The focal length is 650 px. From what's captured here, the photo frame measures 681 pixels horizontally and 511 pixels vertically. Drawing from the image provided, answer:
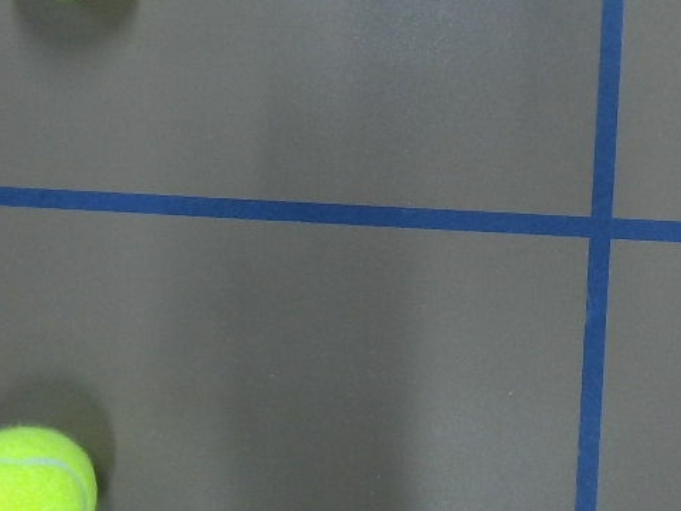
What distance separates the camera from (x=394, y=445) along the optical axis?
1.080 ft

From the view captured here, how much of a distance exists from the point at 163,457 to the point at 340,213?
0.15 meters

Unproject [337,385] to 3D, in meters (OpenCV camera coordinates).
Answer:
(-0.001, 0.065, 0.332)

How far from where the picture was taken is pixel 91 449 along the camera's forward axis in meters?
0.35

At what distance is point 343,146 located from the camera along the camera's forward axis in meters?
0.33

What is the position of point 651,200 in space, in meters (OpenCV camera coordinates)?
(0.151, -0.027, 0.310)

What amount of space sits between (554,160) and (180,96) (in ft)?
0.63

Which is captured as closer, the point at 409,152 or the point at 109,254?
the point at 409,152

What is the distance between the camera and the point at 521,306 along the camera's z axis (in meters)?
0.32

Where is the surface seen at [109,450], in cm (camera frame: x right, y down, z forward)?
(-11.9, 10.1, 34.8)

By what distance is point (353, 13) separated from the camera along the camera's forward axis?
326mm

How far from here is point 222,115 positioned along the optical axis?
0.34 meters

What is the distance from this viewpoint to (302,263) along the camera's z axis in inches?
13.10

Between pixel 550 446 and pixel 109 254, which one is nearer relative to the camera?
pixel 550 446

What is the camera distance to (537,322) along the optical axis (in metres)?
0.32

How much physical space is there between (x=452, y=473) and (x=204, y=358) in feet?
0.45

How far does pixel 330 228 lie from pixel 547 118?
121mm

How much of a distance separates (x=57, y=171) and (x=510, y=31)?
0.24m

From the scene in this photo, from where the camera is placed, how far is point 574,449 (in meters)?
0.32

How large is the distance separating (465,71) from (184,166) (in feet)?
0.49
